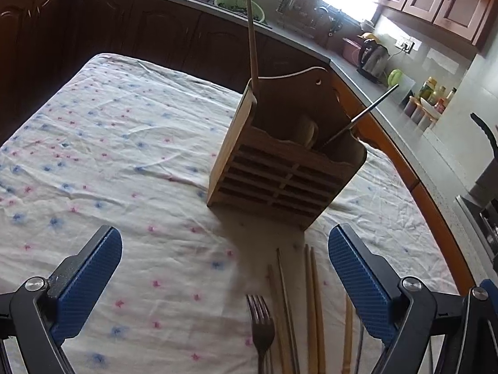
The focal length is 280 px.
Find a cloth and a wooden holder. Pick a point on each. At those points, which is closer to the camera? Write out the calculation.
Cloth: pixel (122, 150), depth ~ 34.1 cm
Wooden holder: pixel (266, 170), depth ~ 29.3 cm
Depths: 29.3 < 34.1
Answer: wooden holder
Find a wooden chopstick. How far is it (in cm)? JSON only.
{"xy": [314, 268], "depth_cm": 30.0}
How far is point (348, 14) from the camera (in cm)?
182.0
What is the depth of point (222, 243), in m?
0.29
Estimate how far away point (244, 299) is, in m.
0.24
